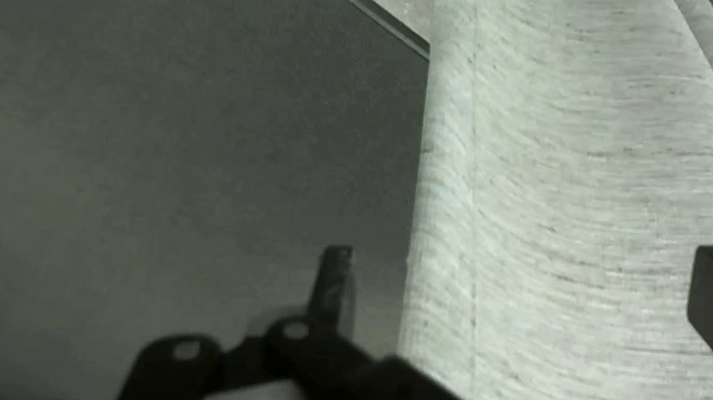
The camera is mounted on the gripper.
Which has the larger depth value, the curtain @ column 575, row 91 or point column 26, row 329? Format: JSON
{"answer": "point column 26, row 329"}

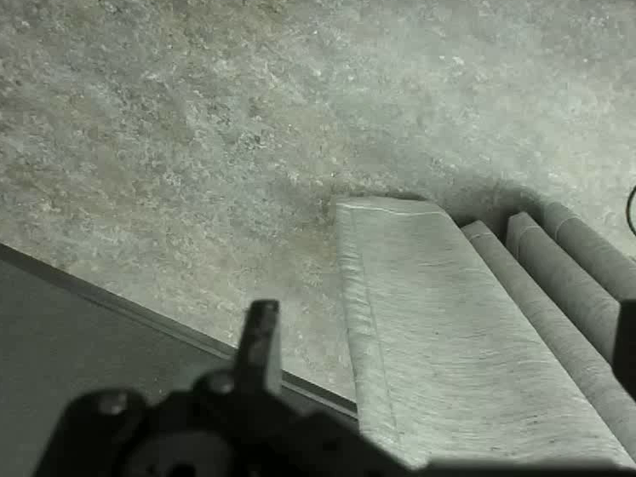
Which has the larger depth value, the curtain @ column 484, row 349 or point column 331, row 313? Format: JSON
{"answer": "point column 331, row 313"}

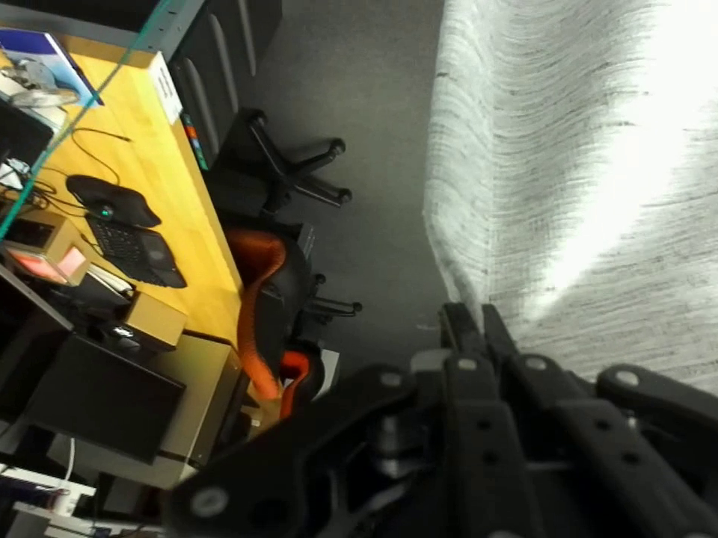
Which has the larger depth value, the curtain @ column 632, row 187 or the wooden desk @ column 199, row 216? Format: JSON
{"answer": "wooden desk"}

